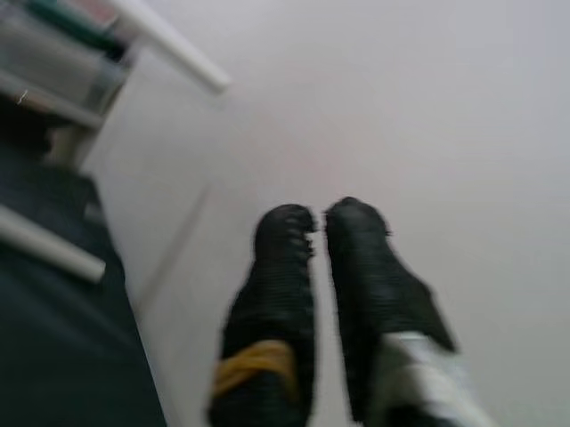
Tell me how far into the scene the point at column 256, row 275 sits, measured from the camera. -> ~71 millimetres
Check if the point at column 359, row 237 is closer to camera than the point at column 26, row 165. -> yes
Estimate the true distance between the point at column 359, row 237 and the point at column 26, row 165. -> ~1002 millimetres
